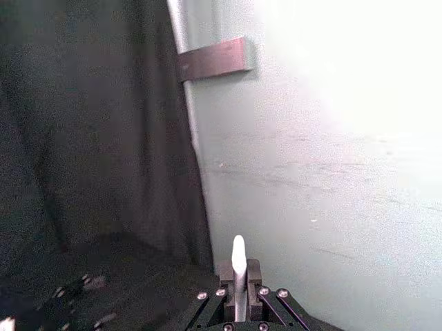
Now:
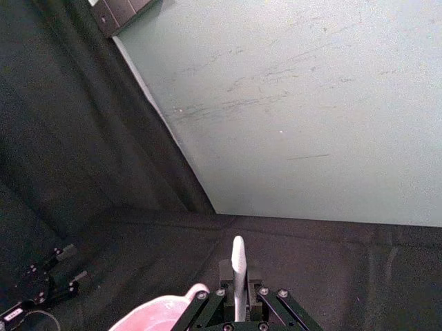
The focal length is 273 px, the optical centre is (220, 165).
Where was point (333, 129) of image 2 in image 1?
[365, 238]
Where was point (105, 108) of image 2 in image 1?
[154, 138]
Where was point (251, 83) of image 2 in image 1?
[302, 169]
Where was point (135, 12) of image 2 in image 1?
[218, 73]
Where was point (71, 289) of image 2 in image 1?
[98, 329]
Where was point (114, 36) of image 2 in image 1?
[186, 83]
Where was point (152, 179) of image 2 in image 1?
[168, 217]
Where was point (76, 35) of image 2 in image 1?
[156, 69]
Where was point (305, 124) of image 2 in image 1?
[339, 223]
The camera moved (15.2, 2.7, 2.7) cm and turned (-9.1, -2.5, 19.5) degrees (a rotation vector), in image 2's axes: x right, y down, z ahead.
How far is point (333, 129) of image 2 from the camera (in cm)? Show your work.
In image 1: (365, 238)
Lens distortion: small
Without the rotation = (365, 238) rotated by (9.1, 2.5, -19.5) degrees = (387, 141)
Disparity in x = 387 - 333 = 54 px
Pixels from centre = 387 - 220 = 167 px
Depth = (focal length * move right - pixels from centre * move ahead) / disparity = (273 * 15.2 - 167 * 2.7) / 54 = (4149.6 - 450.9) / 54 = 3698.7 / 54 = 68.5 cm
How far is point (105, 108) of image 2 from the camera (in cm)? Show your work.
In image 1: (154, 138)
Lens distortion: small
Without the rotation = (154, 138) rotated by (9.1, 2.5, -19.5) degrees = (152, 117)
Disparity in x = 152 - 105 = 47 px
Pixels from centre = 152 - 220 = -68 px
Depth = (focal length * move right - pixels from centre * move ahead) / disparity = (273 * 15.2 - (-68) * 2.7) / 47 = (4149.6 - (-183.6)) / 47 = 4333.2 / 47 = 92.2 cm
